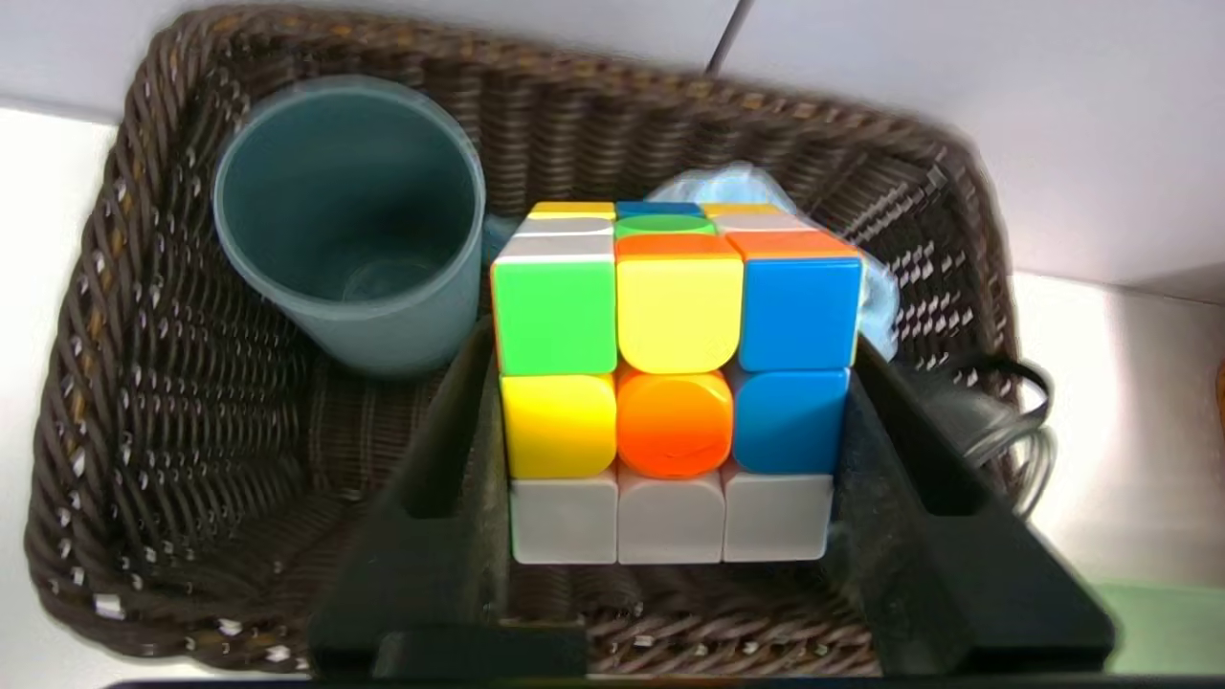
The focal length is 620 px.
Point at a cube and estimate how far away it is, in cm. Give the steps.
Location: (670, 382)
Opposite edges: (616, 424), (732, 425)
Size in pixels = √((732 − 616)² + (425 − 424)²) = 116 px
Real size ≈ 1.8 cm
Distance = focal length × real size / size in pixels = 620 × 1.8 / 116 = 9.6 cm
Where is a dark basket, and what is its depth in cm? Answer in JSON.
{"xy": [144, 382], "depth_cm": 18.6}
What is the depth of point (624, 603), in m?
0.194
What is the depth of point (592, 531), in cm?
10.2
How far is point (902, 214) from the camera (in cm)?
25.3
